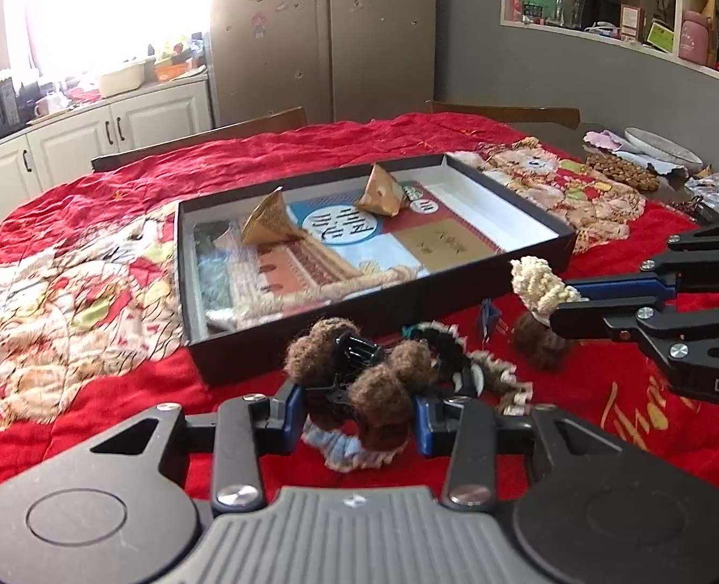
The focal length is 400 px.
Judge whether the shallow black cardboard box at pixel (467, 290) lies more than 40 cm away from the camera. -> Nope.
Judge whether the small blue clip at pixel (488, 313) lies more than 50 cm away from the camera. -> Nope.
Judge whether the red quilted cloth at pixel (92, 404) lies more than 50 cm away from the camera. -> Nope.
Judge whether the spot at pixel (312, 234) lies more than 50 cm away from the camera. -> Nope.
